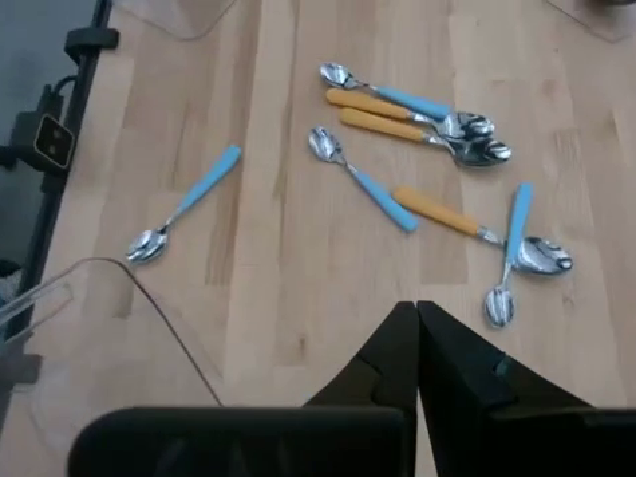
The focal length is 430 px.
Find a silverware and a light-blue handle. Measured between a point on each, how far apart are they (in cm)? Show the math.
Silverware: pixel (147, 247), depth ≈ 42.3 cm
Light-blue handle: pixel (401, 215), depth ≈ 44.7 cm
Gap across the image ≈ 25.2 cm
Depth gap = 44.7 − 42.3 = 2.4 cm
Distance = √(gap across the image² + depth gap²) = √(25.2² + 2.4²) = 25.3 cm
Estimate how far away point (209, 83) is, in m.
0.500
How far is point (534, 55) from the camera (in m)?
0.529
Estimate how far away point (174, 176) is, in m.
0.460
